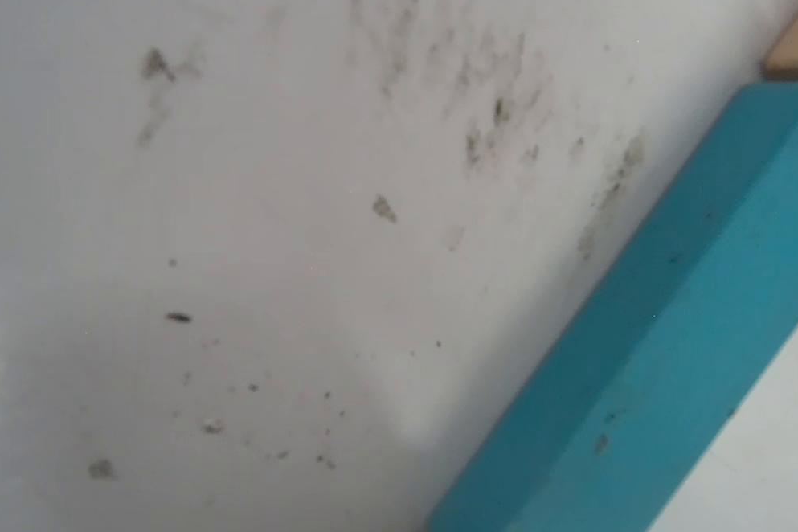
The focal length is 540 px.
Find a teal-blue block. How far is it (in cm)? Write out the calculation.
Position in the image: (767, 210)
Edges: (588, 300), (735, 406)
Size in the image = sqrt((735 - 588)**2 + (406 - 300)**2) = 181 px
Actual size ~ 2.9 cm
Depth = focal length * actual size / size in the image = 540 * 2.9 / 181 = 8.7 cm
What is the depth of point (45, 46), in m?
0.056
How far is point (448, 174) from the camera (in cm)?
7.6
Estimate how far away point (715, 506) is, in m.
0.122
